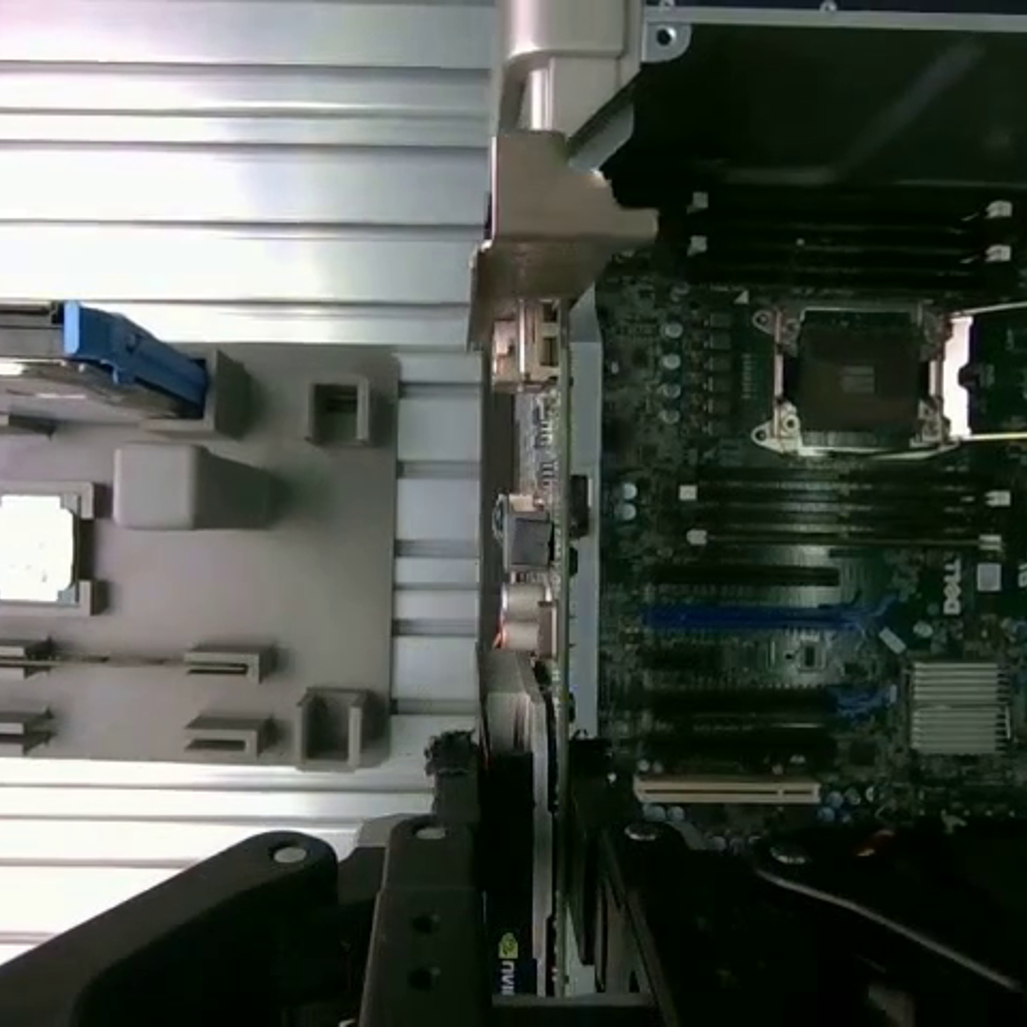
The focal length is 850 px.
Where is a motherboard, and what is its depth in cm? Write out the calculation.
Position in the image: (871, 589)
Edge pixels: (874, 817), (878, 211)
Size in pixels = √((878 - 874)² + (817 - 211)²) = 606 px
True size ≈ 29.4 cm
Depth = focal length · true size / size in pixels = 850 · 29.4 / 606 = 41.2 cm
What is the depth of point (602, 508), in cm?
40.5
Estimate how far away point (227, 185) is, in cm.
42.3
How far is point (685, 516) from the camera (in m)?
0.403
